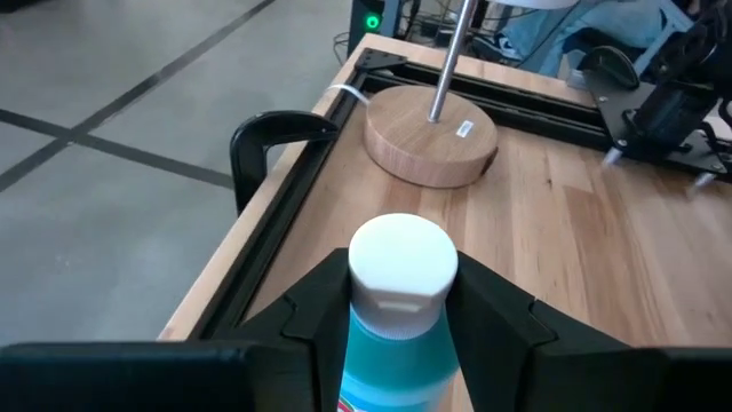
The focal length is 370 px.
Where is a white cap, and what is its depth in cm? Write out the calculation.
Location: (403, 253)
Edge pixels: (403, 214), (403, 339)
Size in pixels = 339 − 214 = 125 px
Actual size ≈ 3.3 cm
Depth = focal length × actual size / size in pixels = 370 × 3.3 / 125 = 9.8 cm
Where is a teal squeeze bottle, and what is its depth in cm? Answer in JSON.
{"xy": [400, 367], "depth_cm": 10.0}
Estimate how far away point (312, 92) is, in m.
2.108
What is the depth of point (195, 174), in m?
1.515
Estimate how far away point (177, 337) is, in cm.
21.7
